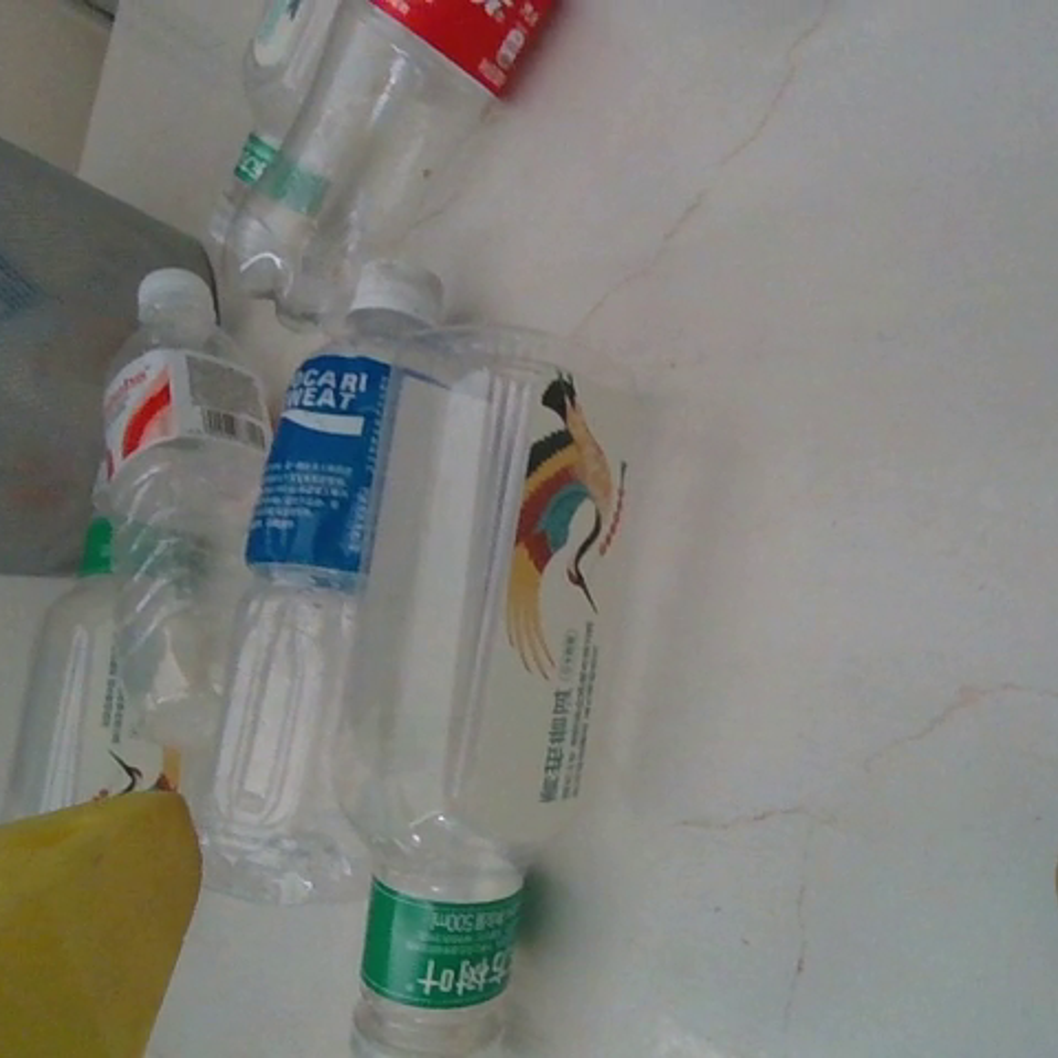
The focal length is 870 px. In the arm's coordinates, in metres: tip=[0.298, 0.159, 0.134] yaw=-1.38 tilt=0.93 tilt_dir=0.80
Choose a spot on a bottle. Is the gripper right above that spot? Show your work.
Bottle: pixel (281, 843)
Going straight down, the gripper lands at: (964, 797)
Offset right in the picture ≈ -0.178 m
Offset up in the picture ≈ -0.019 m
Picture right, in the arm's axes = (cos(yaw), sin(yaw)) = (cos(-1.38), sin(-1.38)) = (0.190, -0.982)
Picture up, in the arm's axes = (-sin(yaw), cos(yaw)) = (0.982, 0.190)
Move = offset right × picture right + offset up × picture up = -0.178 × (0.190, -0.982) + (-0.019) × (0.982, 0.190) = (-0.052, 0.171) m
New position = tip + move = (0.298, 0.159) + (-0.052, 0.171) = (0.246, 0.330) m
Distance to move = √((-0.052)² + 0.171²) = 0.179 m
Lined up (within 0.02 m)? 0.179 ≥ 0.02, so no
